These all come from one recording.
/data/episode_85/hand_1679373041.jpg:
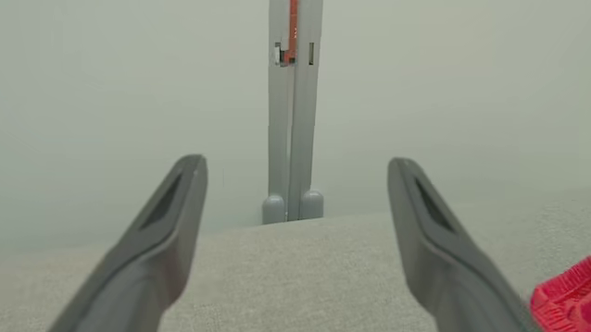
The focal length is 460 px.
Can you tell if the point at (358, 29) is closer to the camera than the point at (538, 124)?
yes
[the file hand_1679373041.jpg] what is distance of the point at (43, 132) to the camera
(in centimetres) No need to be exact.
63
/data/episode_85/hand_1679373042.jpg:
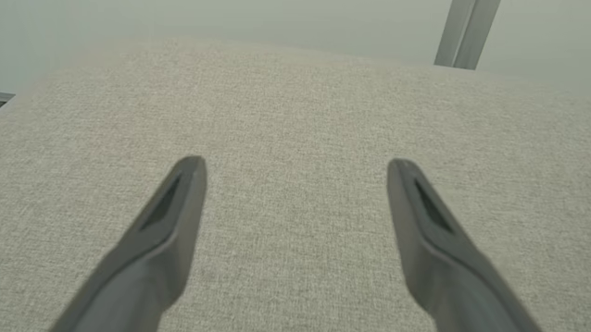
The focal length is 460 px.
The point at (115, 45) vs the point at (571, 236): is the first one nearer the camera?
no
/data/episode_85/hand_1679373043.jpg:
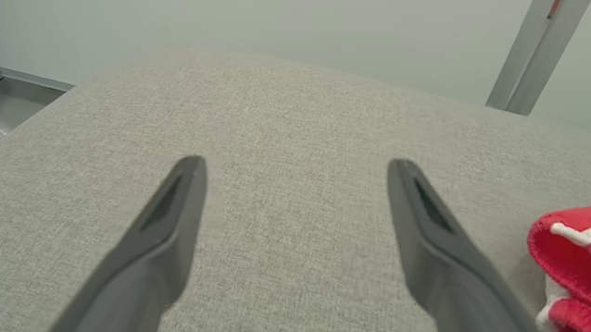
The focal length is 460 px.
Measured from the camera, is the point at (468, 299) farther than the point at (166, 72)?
no
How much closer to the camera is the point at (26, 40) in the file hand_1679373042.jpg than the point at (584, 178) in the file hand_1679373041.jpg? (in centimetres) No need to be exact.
15
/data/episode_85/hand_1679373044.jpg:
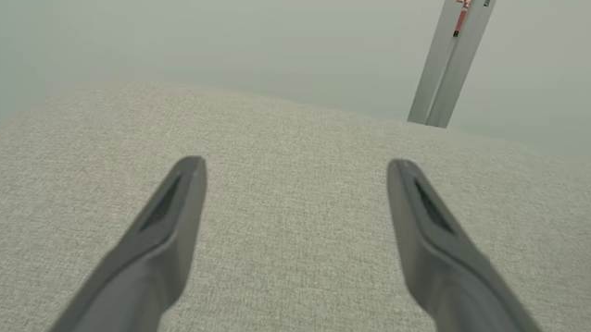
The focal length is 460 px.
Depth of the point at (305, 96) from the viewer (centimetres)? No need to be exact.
82
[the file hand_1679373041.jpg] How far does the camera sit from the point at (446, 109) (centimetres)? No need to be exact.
80
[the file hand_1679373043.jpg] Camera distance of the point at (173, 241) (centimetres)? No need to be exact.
8
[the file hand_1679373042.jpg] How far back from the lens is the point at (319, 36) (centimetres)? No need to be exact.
79
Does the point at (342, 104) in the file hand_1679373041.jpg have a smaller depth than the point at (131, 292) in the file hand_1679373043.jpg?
no
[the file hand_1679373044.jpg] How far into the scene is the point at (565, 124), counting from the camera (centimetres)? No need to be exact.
83
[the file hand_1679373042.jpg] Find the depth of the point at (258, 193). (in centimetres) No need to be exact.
28
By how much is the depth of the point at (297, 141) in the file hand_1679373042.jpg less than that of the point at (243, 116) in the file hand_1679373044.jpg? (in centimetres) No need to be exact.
12
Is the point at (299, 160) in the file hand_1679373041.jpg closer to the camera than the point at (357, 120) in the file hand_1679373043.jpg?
no
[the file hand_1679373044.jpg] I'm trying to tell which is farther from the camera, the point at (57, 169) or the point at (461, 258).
point at (57, 169)
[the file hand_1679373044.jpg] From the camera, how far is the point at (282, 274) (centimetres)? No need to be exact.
28
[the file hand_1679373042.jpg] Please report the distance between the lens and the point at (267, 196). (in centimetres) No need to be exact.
28
